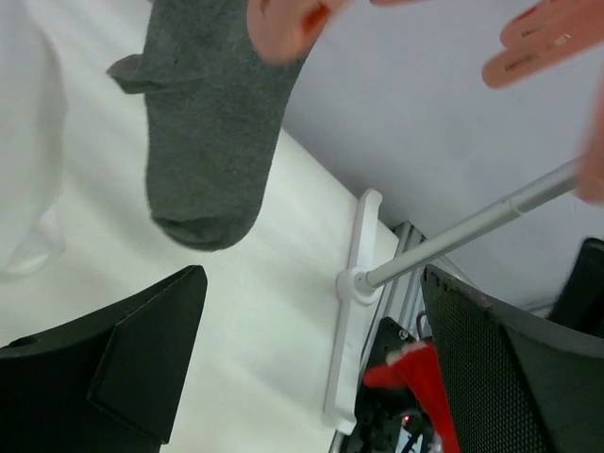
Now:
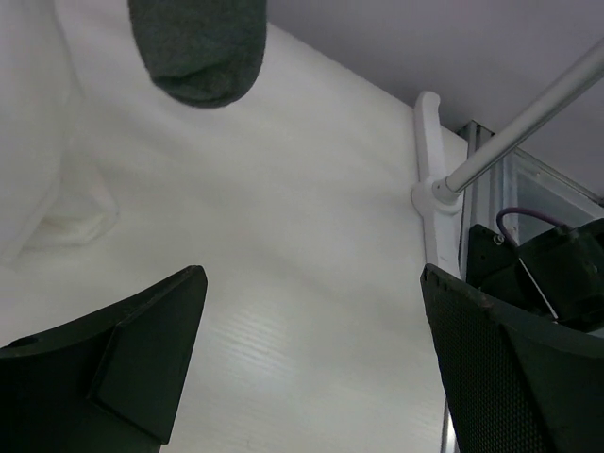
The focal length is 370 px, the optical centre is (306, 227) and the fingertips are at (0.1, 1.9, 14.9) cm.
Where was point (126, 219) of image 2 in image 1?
[70, 255]
